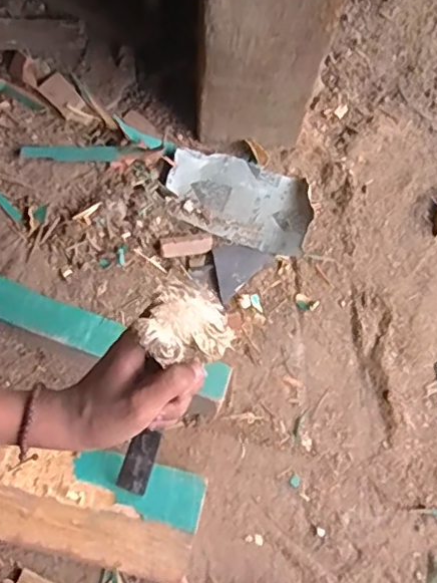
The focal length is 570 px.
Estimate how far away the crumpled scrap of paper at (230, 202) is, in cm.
64.9
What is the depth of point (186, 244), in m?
0.62
